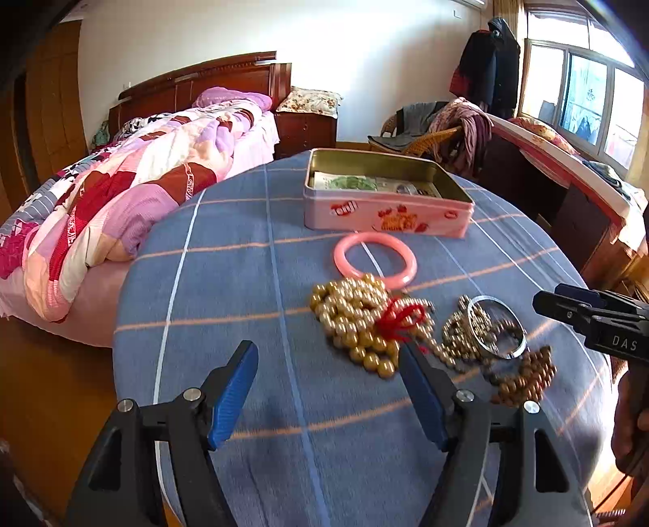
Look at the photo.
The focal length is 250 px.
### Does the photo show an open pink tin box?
Yes

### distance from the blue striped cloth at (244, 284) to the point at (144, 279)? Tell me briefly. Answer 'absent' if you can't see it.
Straight line: 4.1 inches.

